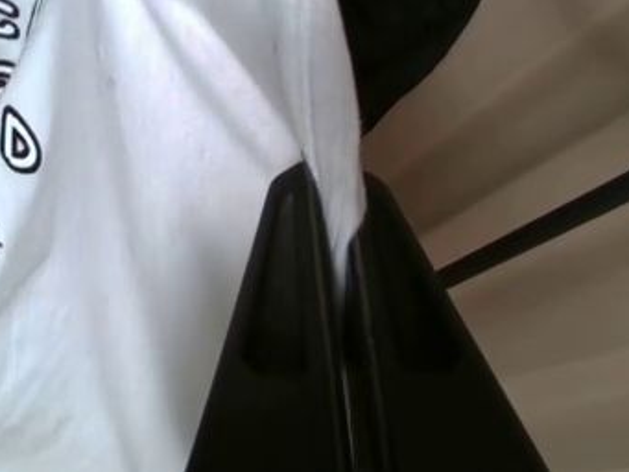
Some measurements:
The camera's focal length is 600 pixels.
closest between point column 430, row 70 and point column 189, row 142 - point column 189, row 142
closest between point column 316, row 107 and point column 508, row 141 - point column 316, row 107
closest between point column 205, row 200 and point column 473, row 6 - point column 205, row 200
